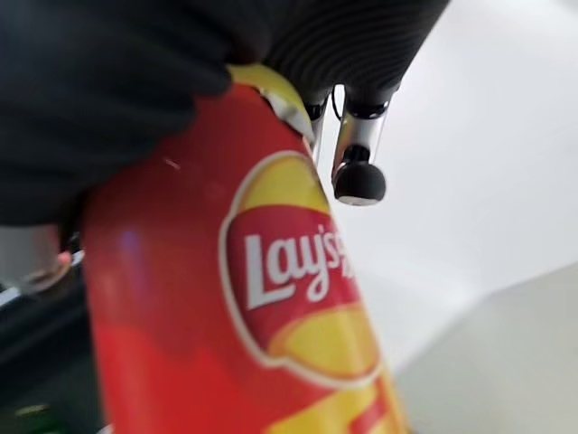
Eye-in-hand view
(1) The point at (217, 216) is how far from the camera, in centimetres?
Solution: 6.1 centimetres
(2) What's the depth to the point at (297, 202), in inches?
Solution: 2.7 inches
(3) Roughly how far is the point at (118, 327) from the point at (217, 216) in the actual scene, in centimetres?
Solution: 3.2 centimetres
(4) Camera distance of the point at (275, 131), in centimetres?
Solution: 7.1 centimetres
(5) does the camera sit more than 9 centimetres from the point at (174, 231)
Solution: No
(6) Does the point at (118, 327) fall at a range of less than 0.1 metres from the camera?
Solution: Yes
